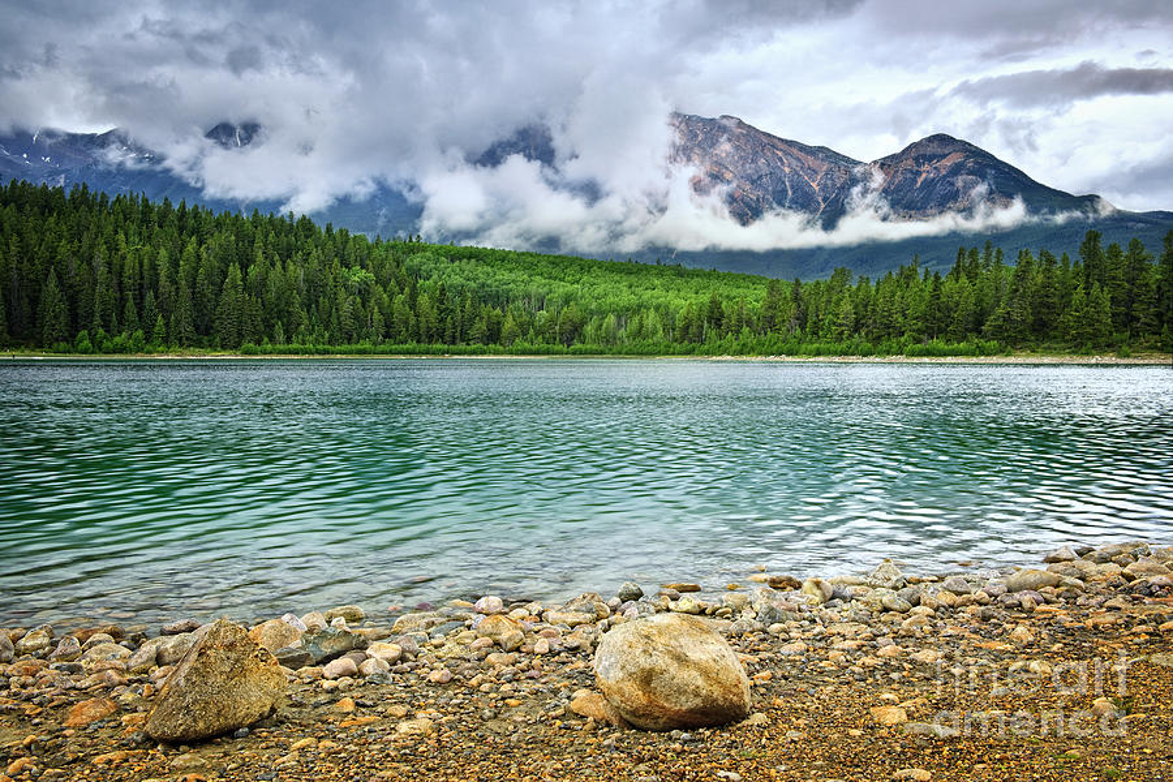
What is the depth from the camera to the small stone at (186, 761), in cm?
762.5
